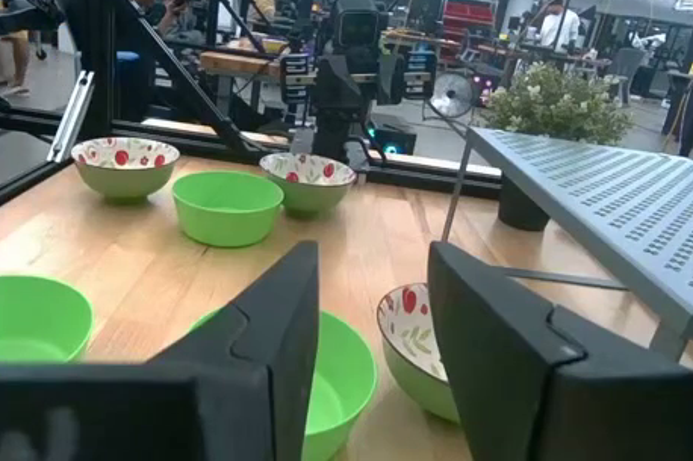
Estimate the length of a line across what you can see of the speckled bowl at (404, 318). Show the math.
True span ≈ 8.2 cm
Edges: (397, 287), (427, 410)
Apparent span = √((427 − 397)² + (410 − 287)²) = 127 px
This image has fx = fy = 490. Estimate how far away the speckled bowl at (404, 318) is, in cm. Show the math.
Distance = focal length × true span ÷ apparent span = 490 × 8.2 ÷ 127 = 31.6 cm
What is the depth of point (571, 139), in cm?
60.6
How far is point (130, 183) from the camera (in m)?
0.50
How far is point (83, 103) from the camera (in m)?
0.73
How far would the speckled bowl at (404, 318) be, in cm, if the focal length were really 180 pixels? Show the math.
Distance = focal length × true span ÷ apparent span = 180 × 8.2 ÷ 127 = 11.6 cm
